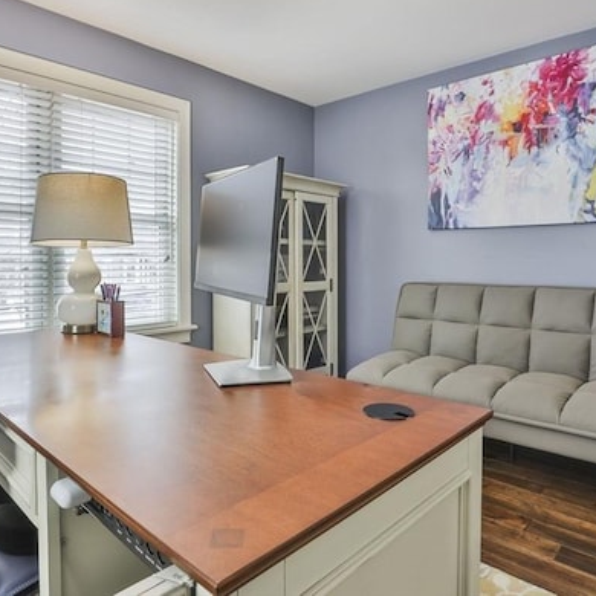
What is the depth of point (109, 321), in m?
1.969
